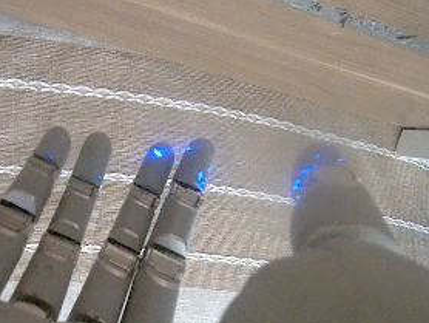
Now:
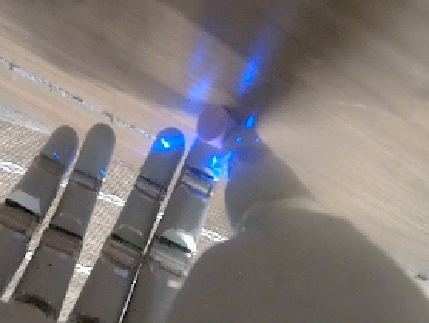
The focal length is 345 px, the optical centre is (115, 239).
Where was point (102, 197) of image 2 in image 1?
[133, 98]
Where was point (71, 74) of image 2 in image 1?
out of view
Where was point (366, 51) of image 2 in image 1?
out of view
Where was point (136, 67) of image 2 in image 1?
out of view
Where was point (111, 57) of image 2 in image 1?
out of view
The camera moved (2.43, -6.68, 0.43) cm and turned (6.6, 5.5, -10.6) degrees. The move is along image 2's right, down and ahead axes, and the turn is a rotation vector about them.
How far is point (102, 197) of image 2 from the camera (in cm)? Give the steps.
In image 1: (133, 98)
Lens distortion: small, but non-square pixels can throw off triangulation
Depth by eye ~ 50.4 cm
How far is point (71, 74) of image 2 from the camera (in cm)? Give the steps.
In image 1: out of view, so can't triangulate
Depth by eye ~ 17.3 cm
